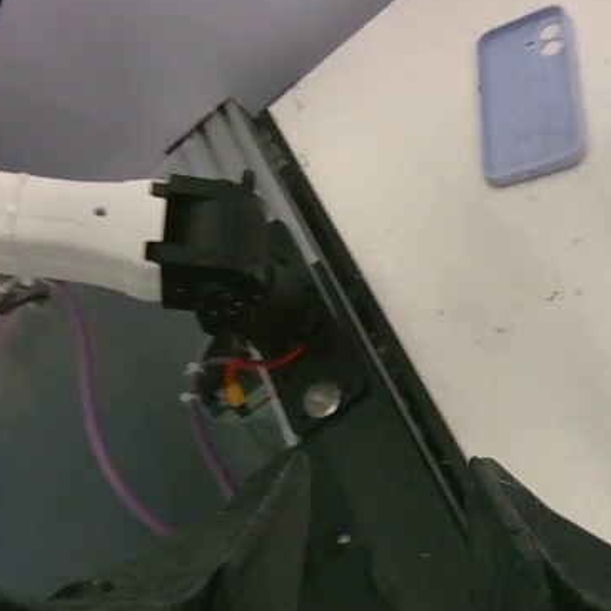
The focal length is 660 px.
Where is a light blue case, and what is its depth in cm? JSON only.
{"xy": [528, 70], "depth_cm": 51.0}
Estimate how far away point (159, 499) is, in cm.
54.6
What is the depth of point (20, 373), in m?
0.688
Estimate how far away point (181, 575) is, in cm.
7.9
